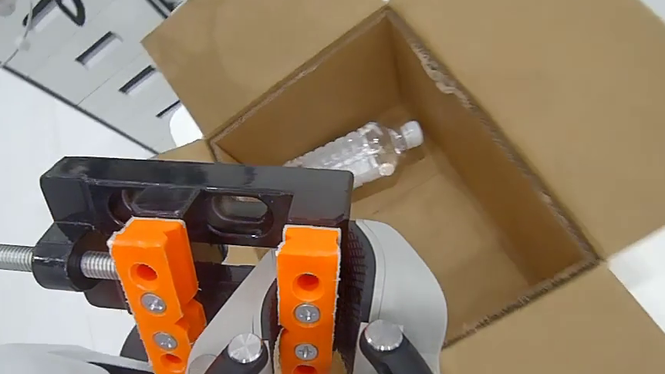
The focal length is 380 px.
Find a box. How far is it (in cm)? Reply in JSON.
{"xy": [558, 54], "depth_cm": 26.8}
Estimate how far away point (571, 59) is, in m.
0.263
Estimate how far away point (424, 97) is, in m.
0.409
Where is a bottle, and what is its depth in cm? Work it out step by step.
Position in the image: (358, 152)
Edge pixels: (347, 133), (370, 181)
Span in the image = sqrt((370 - 347)**2 + (181 - 133)**2) = 53 px
Physical span ~ 6.6 cm
Depth = focal length * physical span / span in the image = 380 * 6.6 / 53 = 47.3 cm
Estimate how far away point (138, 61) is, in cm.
89.6
